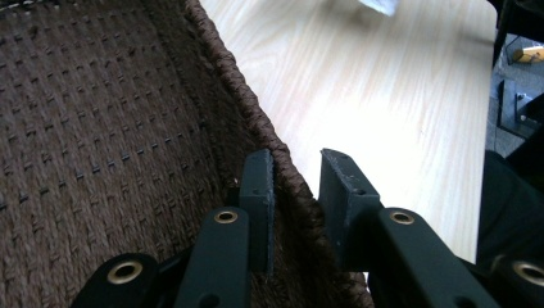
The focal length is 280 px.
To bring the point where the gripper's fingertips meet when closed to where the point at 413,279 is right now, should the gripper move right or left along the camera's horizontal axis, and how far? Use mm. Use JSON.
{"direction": "right", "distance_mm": 17}

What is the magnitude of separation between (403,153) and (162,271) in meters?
0.255

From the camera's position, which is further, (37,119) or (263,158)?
(37,119)

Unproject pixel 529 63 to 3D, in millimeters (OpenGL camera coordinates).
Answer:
(1389, 490, -1495)

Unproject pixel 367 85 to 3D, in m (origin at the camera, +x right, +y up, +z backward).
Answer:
(0.103, 0.074, -0.298)

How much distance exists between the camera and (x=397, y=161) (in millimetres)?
261

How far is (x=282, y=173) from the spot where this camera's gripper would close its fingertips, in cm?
0.5

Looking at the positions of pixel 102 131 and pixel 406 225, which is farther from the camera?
pixel 102 131

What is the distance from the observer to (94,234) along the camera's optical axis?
0.639 feet

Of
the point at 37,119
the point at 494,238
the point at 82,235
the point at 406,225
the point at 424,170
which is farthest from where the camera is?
the point at 494,238

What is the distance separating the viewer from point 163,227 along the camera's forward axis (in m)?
0.204

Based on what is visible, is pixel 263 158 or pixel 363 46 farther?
pixel 363 46

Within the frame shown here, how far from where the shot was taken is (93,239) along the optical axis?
19.3 cm

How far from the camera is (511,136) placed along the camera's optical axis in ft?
3.991

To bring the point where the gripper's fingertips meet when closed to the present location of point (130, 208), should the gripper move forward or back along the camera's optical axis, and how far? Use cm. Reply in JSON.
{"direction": "forward", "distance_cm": 9.3}

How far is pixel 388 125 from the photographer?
0.912 feet

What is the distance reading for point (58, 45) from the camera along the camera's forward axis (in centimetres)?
25.4

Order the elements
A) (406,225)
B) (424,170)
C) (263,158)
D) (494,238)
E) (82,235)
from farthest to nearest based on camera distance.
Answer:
1. (494,238)
2. (424,170)
3. (82,235)
4. (263,158)
5. (406,225)

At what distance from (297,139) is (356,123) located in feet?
0.211

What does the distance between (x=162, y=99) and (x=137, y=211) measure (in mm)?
101

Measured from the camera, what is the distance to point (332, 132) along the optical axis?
26.5 cm

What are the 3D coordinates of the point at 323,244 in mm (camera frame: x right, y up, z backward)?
(17, -30, -92)

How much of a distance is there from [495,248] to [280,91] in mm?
306

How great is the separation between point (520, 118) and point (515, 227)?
128.7cm

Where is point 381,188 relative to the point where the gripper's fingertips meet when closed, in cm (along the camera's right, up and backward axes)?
(8.7, -2.2, -13.2)

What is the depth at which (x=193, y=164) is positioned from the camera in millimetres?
229

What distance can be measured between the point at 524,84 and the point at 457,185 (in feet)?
5.420
